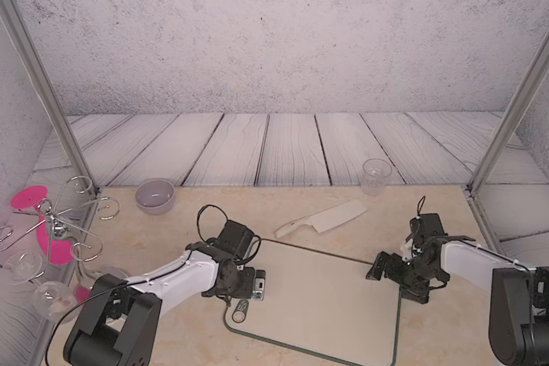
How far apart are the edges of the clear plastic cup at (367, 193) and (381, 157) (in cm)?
11.4
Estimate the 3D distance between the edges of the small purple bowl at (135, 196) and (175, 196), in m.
0.114
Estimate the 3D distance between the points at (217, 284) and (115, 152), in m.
0.654
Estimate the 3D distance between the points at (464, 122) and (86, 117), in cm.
102.3
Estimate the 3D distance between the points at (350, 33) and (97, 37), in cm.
57.9
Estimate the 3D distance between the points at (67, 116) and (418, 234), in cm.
92.7
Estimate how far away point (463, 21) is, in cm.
90.3
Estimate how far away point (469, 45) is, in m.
0.944
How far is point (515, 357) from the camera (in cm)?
51.4
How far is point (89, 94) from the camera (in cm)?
103.6
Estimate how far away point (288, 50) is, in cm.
95.4
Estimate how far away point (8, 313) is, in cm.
87.1
